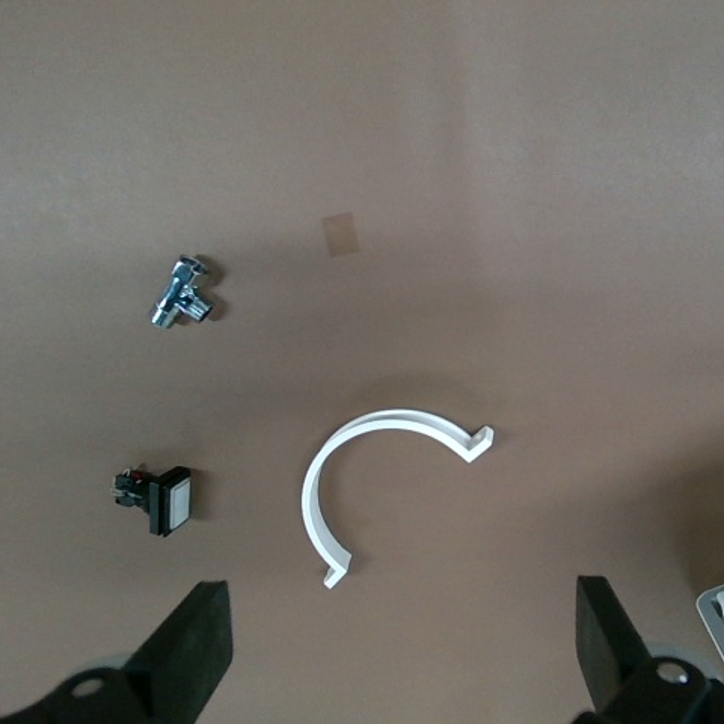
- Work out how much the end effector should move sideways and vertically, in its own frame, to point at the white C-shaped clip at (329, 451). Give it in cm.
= left by 8.2, down by 3.2
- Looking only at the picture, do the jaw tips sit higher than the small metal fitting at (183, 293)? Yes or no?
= No
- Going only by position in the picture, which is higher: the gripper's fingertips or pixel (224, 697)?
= The gripper's fingertips
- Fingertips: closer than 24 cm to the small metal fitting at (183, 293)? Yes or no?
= No
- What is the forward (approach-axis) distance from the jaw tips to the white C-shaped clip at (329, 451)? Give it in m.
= 0.307
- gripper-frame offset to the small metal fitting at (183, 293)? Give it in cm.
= left by 18.9, up by 9.5, forward by 28.8
